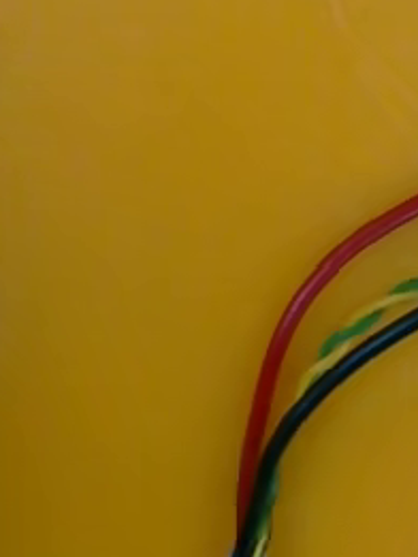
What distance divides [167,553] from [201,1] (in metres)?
0.059

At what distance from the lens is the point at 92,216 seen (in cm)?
8.6

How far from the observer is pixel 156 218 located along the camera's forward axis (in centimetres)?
8.6

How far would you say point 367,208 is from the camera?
0.084 meters

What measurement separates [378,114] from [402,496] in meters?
0.042

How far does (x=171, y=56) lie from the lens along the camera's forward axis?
0.268ft

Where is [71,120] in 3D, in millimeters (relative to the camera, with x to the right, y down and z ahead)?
(-13, -15, 84)

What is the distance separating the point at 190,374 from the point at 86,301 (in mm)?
13

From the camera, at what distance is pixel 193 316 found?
0.289ft

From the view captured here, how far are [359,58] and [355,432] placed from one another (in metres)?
0.039

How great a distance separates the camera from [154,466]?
0.303 feet

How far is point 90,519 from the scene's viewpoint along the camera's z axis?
94 mm

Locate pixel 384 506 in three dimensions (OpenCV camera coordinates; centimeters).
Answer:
(2.0, 2.5, 9.2)

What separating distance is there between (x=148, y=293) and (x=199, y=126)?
0.058 ft

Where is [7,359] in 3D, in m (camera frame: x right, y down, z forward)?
(-0.021, 0.009, 0.090)

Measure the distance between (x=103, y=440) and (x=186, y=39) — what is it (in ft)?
0.140

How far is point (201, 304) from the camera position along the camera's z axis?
0.088 m

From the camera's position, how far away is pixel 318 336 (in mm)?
88
